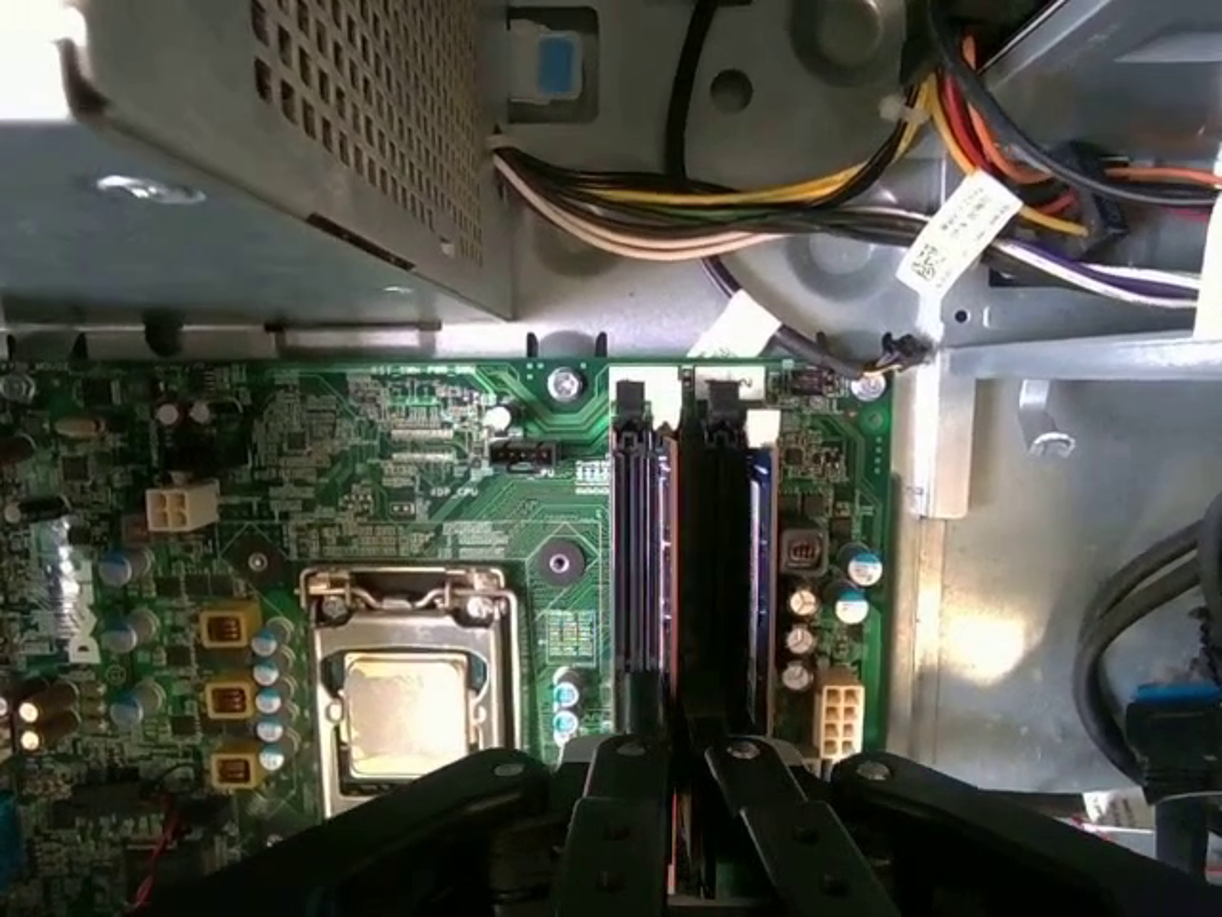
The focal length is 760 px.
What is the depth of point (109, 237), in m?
0.069
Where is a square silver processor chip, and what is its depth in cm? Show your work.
Pixel: (409, 705)
Edges: (346, 717), (470, 717)
Apparent span = 470 - 346 = 124 px
True span ≈ 3.1 cm
Distance from the camera = focal length · true span / apparent span = 760 · 3.1 / 124 = 19.0 cm
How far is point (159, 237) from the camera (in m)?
0.069
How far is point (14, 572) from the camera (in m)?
0.188
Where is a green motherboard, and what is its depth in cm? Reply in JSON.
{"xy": [294, 583], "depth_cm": 18.7}
